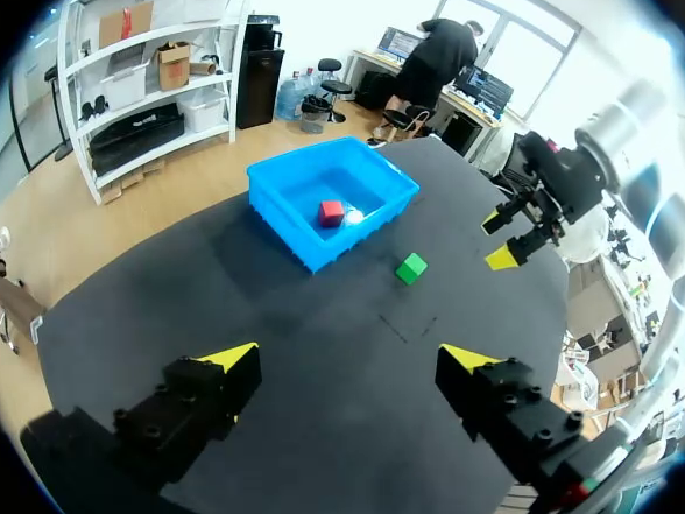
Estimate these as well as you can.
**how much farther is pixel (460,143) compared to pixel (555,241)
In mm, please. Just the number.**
1859

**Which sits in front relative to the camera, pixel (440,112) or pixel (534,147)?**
pixel (534,147)

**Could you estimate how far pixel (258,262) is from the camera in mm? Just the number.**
309

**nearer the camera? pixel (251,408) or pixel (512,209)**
pixel (251,408)

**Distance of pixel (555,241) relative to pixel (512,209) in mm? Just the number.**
118

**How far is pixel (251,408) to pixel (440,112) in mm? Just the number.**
2910

